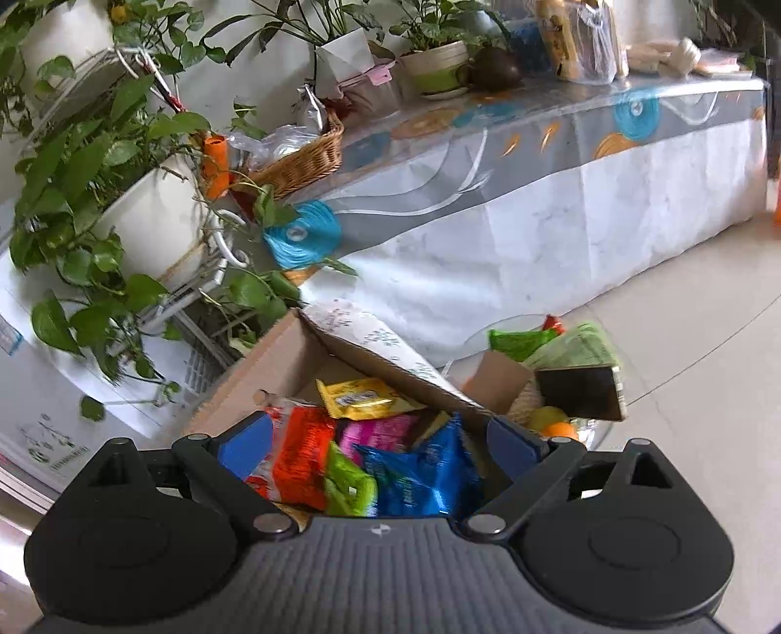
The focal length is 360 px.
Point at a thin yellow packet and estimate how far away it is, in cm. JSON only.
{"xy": [361, 399], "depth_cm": 30.4}
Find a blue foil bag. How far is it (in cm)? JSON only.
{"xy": [429, 481], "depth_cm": 20.9}
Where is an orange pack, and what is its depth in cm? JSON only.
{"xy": [288, 476], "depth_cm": 26.5}
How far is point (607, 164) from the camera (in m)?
0.454
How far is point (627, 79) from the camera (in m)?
0.406
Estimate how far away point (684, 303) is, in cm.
55.6
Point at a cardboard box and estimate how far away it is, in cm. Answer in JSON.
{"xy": [297, 353], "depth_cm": 39.6}
